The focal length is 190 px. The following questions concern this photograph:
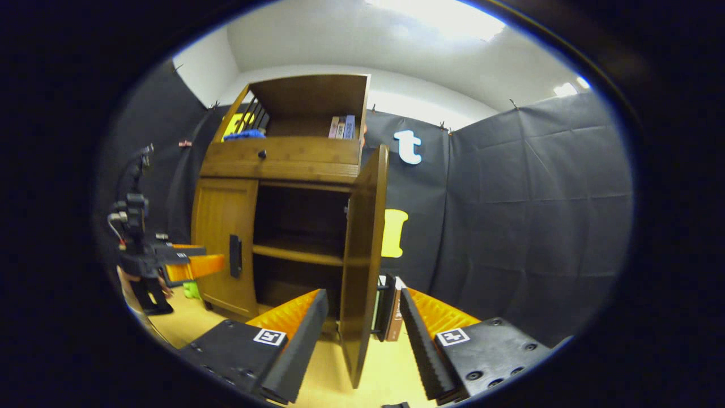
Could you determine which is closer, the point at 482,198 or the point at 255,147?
the point at 255,147

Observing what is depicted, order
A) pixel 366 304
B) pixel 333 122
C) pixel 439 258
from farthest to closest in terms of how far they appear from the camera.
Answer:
1. pixel 439 258
2. pixel 333 122
3. pixel 366 304

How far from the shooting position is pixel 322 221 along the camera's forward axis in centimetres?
81.8

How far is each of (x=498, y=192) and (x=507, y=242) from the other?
284 millimetres

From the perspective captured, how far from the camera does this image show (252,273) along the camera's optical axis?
0.442 meters

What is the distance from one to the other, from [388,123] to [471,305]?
1.382 metres

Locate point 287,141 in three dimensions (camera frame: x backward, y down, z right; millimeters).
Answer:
(-484, -230, -233)

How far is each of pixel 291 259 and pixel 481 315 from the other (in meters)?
0.946

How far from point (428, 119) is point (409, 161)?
53.7cm

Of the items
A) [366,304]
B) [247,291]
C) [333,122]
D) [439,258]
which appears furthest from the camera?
[439,258]

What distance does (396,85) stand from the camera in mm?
1542

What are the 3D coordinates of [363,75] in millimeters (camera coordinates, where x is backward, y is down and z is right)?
(-581, -646, 0)

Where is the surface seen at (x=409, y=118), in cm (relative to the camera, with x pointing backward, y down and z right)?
(-116.3, -75.4, 33.6)

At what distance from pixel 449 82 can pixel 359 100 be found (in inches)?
74.17

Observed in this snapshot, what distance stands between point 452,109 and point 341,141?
185.4cm

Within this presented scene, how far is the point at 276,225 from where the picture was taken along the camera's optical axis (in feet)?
2.568

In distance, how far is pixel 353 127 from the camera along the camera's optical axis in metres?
0.738

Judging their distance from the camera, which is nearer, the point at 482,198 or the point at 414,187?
the point at 482,198

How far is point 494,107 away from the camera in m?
1.743

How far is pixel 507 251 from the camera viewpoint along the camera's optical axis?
24.21 inches

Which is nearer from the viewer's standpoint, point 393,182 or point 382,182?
point 382,182

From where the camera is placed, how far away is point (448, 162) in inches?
43.75

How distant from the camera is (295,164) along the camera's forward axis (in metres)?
0.472
